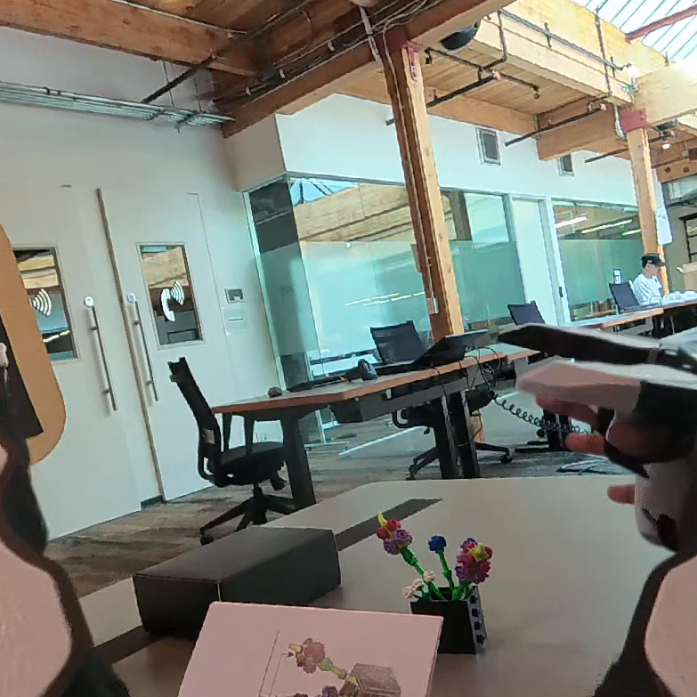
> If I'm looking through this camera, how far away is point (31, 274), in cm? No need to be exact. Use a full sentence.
Looking through the camera, point (31, 274) is about 492 cm away.
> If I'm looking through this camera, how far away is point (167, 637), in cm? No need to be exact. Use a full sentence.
Looking through the camera, point (167, 637) is about 52 cm away.
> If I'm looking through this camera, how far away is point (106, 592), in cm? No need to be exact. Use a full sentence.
Looking through the camera, point (106, 592) is about 67 cm away.
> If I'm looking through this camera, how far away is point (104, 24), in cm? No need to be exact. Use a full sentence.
Looking through the camera, point (104, 24) is about 492 cm away.
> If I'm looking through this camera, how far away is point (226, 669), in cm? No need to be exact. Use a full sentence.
Looking through the camera, point (226, 669) is about 29 cm away.
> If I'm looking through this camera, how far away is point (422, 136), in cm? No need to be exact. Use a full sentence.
Looking through the camera, point (422, 136) is about 507 cm away.
